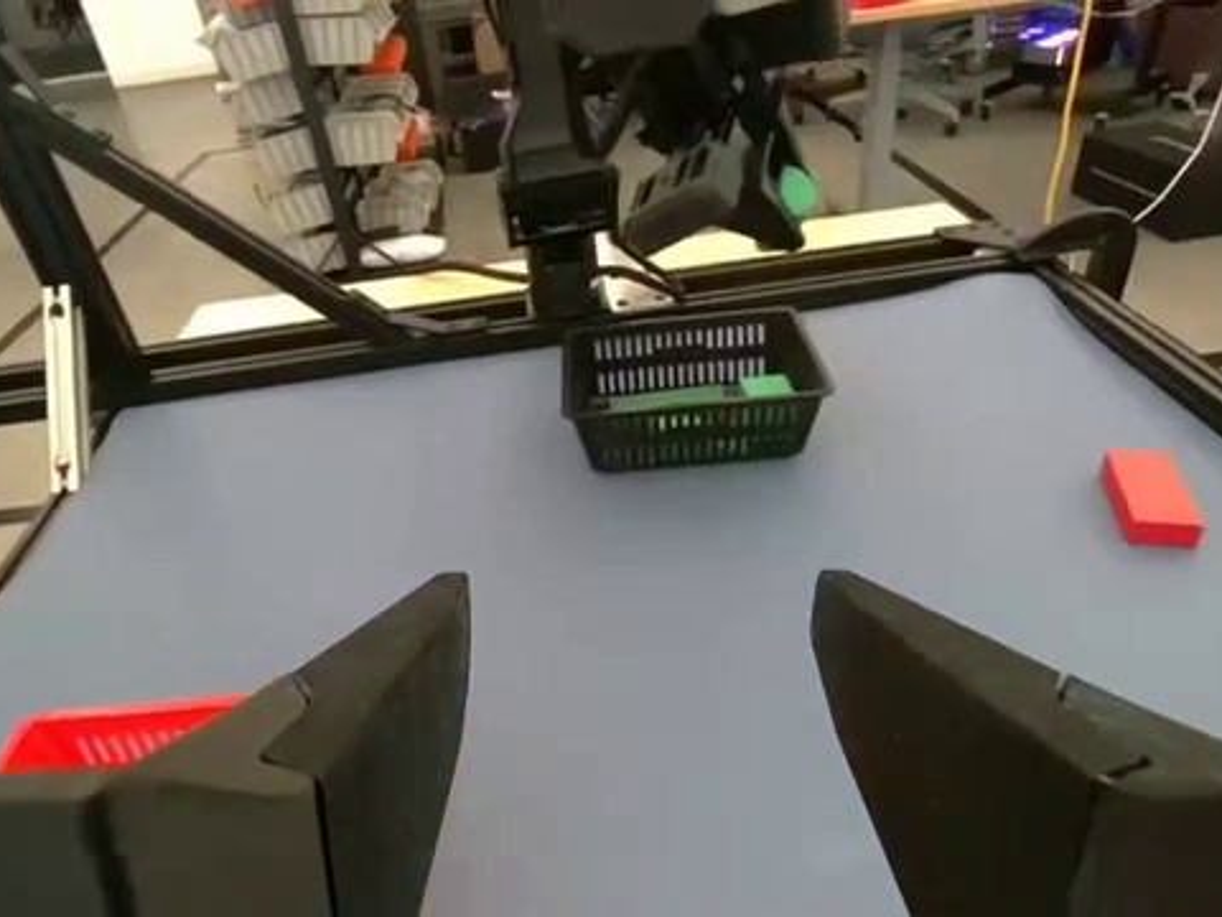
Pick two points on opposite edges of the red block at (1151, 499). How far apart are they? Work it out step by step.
Actual size ≈ 4.0 cm
Edge pixels: (1115, 514), (1188, 484)
Size in pixels = √((1188 − 1115)² + (514 − 484)²) = 79 px
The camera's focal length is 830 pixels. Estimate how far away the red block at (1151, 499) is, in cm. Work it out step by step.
Distance from the camera = focal length × actual size ÷ size in pixels = 830 × 4.0 ÷ 79 = 42.0 cm
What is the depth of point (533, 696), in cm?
36.9
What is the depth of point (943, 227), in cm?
67.0
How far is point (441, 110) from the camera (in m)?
3.624
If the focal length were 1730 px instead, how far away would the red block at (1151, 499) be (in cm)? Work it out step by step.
Distance from the camera = focal length × actual size ÷ size in pixels = 1730 × 4.0 ÷ 79 = 87.6 cm
